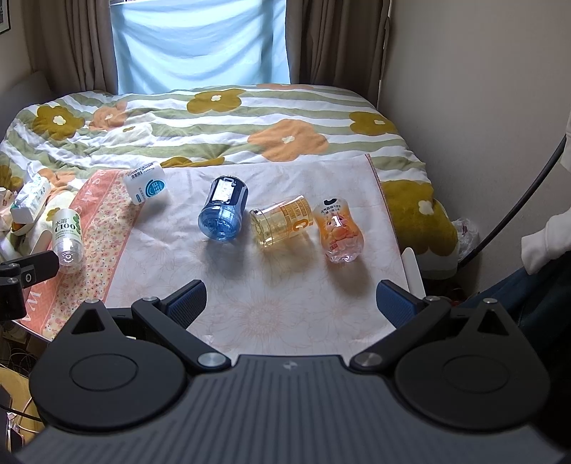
Query: I'd like to know which is nearer the camera: the spot at (454, 314) or the spot at (253, 115). Tell me briefly.
Result: The spot at (454, 314) is nearer.
Query: I'd like to know which is nearer the camera: the spot at (359, 283) or the spot at (167, 304). Tell me briefly.
Result: The spot at (167, 304) is nearer.
Query: I'd like to know which is nearer the camera: the spot at (233, 292) or the spot at (232, 76). Tell me briefly.
Result: The spot at (233, 292) is nearer.
Query: How distant is the spot at (253, 115) from the spot at (359, 283)? Tell me briefly.
Result: Approximately 87.6 cm.
Query: I'm wondering how far the spot at (167, 304) is from the spot at (232, 76). Tell me briefly.
Result: About 165.8 cm apart.
Query: Tell me how far it is between the spot at (247, 131) and the spot at (233, 292). Tell me briefly.
Result: It comes to 74.8 cm.
Query: Guess how far the spot at (247, 131) is from the lens. Tell me briefly.
Result: That's 95.0 cm.
